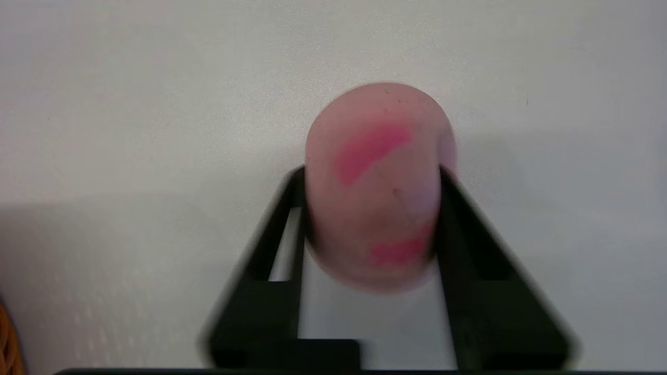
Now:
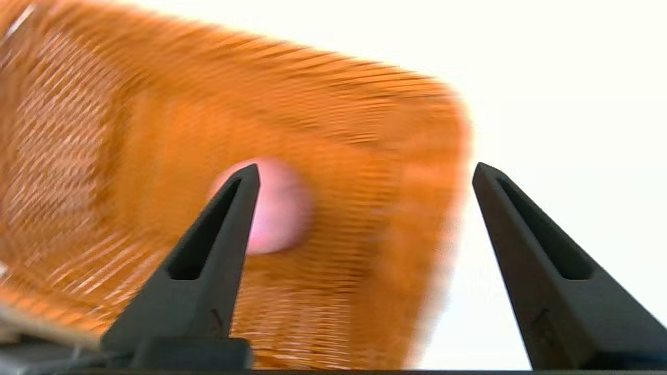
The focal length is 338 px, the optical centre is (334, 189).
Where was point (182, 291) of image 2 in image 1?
on the gripper
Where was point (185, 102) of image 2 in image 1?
out of view
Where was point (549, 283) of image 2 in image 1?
on the gripper
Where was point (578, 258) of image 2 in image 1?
on the gripper
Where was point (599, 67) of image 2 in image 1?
out of view
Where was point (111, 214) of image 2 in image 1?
out of view
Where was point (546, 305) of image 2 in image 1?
on the gripper
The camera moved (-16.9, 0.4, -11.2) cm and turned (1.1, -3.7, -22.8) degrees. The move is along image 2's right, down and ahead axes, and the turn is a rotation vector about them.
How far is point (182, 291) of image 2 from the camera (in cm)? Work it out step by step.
In image 1: it moves with the camera, so can't triangulate
Estimated depth: about 7.4 cm
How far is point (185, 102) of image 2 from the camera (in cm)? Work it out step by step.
In image 1: out of view, so can't triangulate
Estimated depth: about 28.5 cm
